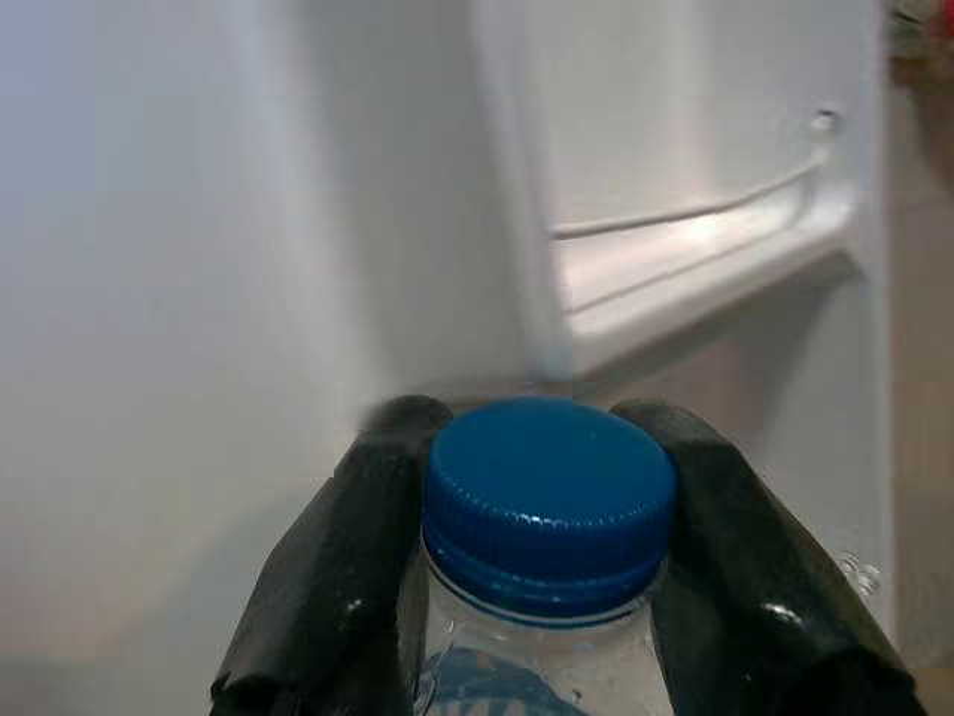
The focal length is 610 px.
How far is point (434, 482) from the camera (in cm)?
6.8
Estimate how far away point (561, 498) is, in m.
0.065
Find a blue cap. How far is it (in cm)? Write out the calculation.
Pixel: (552, 492)
Endpoints: (425, 492), (669, 523)
Size in pixels = sqrt((669 - 425)**2 + (523 - 492)**2) = 246 px
Physical size ~ 2.7 cm
Distance from the camera = focal length * physical size / size in pixels = 610 * 2.7 / 246 = 6.7 cm
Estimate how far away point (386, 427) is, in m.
0.082
